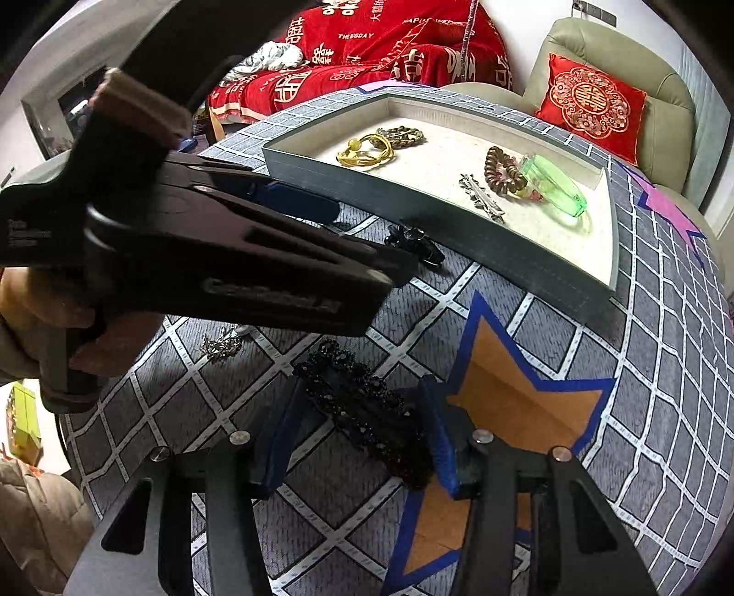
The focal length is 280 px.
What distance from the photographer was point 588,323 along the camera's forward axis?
13.1 centimetres

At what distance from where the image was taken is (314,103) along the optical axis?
38.3 cm

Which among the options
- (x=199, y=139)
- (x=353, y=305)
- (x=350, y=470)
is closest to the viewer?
(x=353, y=305)

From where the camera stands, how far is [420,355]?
13.5 centimetres

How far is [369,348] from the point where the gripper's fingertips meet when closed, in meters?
0.022

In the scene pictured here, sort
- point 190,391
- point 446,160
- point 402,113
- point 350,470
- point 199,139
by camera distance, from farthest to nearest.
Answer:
point 199,139 → point 402,113 → point 446,160 → point 190,391 → point 350,470

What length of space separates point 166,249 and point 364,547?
0.418ft

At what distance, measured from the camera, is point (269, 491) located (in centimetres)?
6.1

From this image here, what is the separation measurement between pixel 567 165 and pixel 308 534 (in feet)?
1.246

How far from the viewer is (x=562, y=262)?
0.118 m

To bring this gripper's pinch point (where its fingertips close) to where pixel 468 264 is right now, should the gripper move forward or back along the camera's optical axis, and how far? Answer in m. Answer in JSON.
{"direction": "forward", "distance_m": 0.036}

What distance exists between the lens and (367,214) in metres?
0.197

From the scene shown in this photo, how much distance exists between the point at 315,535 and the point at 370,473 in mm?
39

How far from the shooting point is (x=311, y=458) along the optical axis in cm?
11.3

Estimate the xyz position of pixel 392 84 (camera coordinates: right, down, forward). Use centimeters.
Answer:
(7.1, -49.0, 45.5)

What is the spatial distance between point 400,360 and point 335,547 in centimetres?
9.5

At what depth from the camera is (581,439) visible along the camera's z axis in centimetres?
9.9

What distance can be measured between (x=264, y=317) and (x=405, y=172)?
203mm

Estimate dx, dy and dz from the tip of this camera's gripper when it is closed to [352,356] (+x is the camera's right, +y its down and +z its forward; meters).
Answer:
(-0.005, -0.016, 0.006)

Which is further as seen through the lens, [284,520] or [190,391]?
[190,391]

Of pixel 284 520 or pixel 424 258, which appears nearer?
pixel 284 520

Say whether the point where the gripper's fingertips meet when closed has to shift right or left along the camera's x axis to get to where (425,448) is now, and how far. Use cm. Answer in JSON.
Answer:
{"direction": "right", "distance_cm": 2.7}

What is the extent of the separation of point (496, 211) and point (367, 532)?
212 millimetres

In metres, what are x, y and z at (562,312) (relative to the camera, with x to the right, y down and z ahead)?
(0.124, 0.000, 0.140)

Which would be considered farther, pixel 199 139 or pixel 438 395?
pixel 199 139

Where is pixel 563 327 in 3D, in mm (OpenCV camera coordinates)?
(120, 8, 134)

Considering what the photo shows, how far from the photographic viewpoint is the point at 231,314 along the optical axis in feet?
0.220
